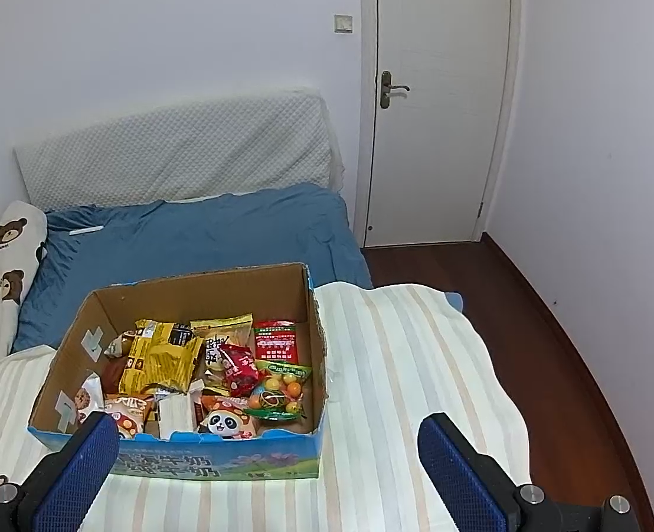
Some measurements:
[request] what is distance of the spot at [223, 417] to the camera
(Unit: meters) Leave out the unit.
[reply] 0.356
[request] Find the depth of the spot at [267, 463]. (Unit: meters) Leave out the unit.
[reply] 0.312
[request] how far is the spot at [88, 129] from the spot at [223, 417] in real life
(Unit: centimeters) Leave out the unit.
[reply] 154.5
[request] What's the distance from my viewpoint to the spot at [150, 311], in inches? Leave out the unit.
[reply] 19.2
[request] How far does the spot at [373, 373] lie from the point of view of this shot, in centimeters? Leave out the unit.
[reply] 44.0
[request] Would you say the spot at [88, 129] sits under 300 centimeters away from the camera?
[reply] Yes.
